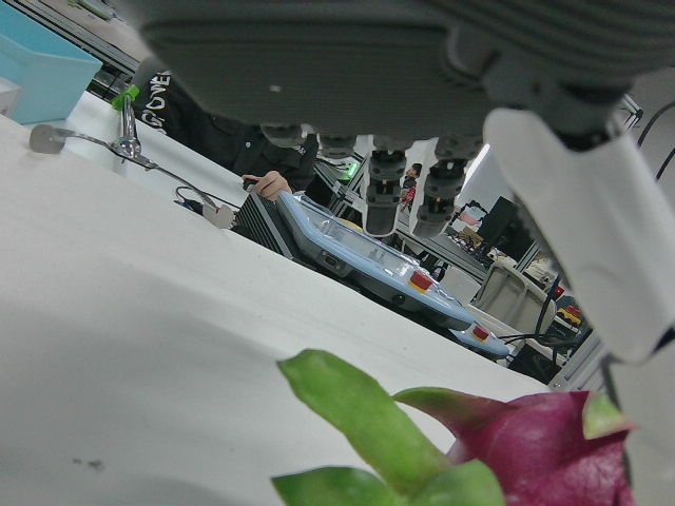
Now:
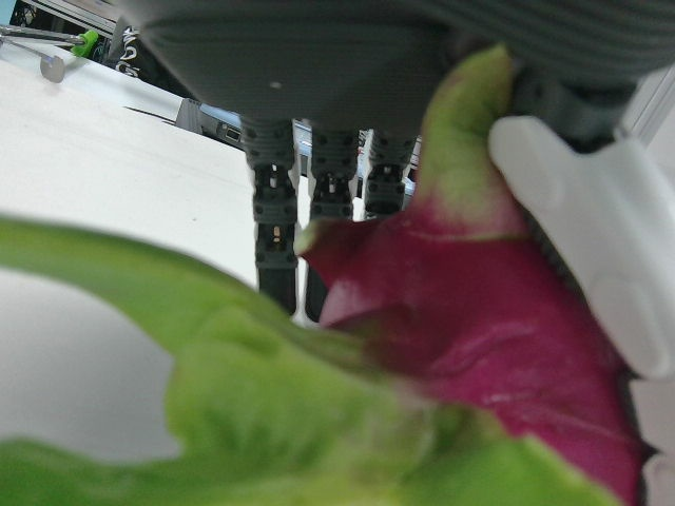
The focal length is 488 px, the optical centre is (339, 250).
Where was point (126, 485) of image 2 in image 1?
out of view
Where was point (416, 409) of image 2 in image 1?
out of view
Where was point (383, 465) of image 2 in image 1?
out of view
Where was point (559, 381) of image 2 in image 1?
out of view
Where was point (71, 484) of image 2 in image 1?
out of view
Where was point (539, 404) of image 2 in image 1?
out of view
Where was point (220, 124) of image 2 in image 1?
[323, 251]
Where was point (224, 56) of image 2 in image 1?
on the gripper
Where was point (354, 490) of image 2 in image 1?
out of view
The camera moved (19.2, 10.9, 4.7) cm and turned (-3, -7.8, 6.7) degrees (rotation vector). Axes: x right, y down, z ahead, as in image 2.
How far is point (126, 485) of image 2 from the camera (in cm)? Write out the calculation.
Match in image 1: out of view, so can't triangulate
Depth ≈ 9.7 cm
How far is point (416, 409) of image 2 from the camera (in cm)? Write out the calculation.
Match in image 1: out of view, so can't triangulate
Depth ≈ 8.8 cm
